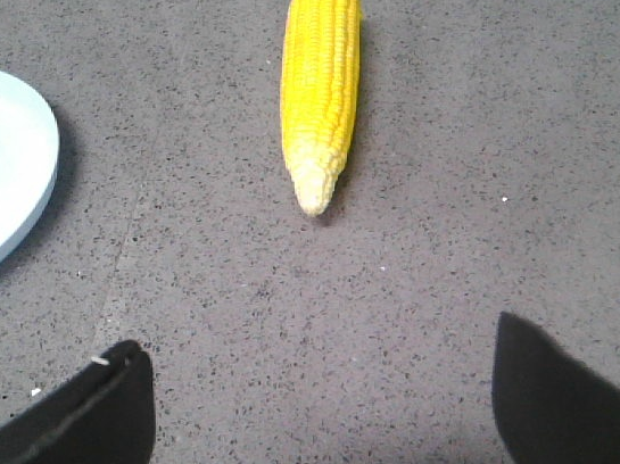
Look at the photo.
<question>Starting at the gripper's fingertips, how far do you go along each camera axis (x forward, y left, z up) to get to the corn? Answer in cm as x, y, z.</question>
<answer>22.1, 0.0, 12.8</answer>
